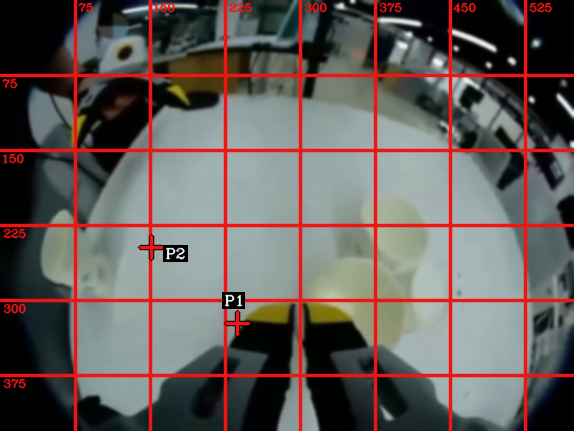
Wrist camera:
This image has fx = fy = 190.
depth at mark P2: 17.3 cm
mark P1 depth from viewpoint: 15.4 cm
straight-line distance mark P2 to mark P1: 13.2 cm
